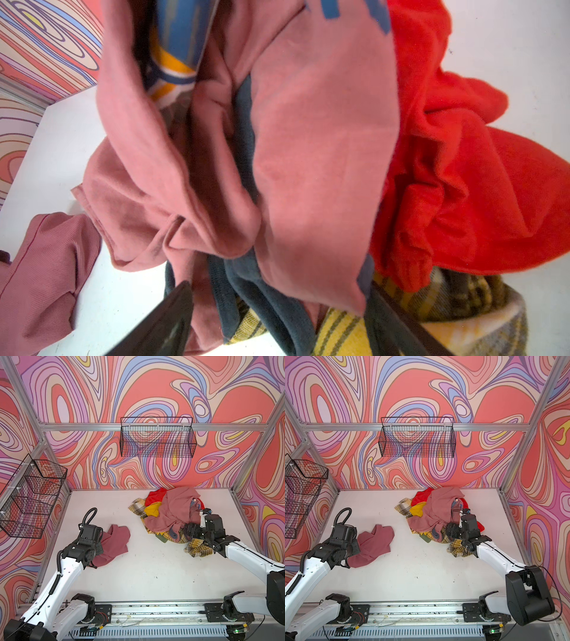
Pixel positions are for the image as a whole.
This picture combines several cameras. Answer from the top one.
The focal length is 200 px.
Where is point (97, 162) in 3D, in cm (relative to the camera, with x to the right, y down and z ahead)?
(-14.0, -1.1, 15.8)

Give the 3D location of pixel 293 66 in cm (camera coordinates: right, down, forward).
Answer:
(0.8, -4.1, 8.0)

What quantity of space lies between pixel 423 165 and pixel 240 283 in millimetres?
129

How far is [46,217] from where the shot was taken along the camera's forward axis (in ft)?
1.031

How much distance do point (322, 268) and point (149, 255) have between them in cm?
14.7

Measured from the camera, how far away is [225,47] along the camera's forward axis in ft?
0.315

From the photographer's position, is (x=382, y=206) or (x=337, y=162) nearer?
(x=337, y=162)

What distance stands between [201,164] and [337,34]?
0.237 feet

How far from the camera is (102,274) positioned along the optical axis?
0.293 metres

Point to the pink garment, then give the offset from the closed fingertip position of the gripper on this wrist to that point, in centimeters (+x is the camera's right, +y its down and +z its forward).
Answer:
[324, 139], offset (2.0, -6.4, -1.7)

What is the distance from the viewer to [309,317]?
13.7 cm

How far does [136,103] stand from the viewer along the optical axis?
0.061m

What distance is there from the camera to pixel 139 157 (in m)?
0.092

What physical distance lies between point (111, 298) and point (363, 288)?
34.2 centimetres

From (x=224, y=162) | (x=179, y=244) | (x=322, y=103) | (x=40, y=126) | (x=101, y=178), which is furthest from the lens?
(x=40, y=126)

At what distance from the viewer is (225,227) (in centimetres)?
9.4

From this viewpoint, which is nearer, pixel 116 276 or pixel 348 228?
pixel 348 228

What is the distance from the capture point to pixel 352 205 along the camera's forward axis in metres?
0.075
